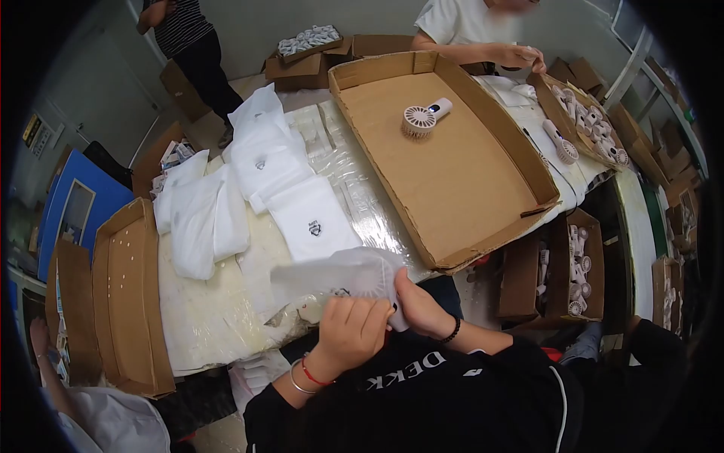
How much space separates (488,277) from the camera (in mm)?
1052

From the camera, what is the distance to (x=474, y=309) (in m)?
1.012

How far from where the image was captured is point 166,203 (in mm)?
371

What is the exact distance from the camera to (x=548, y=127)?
1.377 feet

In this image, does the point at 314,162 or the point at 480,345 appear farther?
the point at 314,162

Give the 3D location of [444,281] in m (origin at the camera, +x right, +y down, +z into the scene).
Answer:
(0.200, 0.106, 0.522)

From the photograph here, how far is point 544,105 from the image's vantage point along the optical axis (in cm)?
43.1

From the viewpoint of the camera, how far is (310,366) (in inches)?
10.66

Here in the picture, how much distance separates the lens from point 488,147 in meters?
0.408

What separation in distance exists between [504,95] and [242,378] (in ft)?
4.633

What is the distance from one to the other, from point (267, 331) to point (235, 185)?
0.878 ft

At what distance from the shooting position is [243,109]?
42.2 centimetres

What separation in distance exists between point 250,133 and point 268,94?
0.105 m

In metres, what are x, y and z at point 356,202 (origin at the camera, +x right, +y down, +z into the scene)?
(-0.007, -0.060, 0.387)

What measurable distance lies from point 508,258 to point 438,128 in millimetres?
724

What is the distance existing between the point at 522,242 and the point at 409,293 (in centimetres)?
80.1

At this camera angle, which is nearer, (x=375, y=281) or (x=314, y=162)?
(x=375, y=281)

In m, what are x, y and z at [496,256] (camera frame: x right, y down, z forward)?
(0.720, 0.099, 1.083)

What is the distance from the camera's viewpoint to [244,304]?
352mm

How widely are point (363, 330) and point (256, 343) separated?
8.83 inches

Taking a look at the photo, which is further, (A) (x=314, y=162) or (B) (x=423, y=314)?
(A) (x=314, y=162)
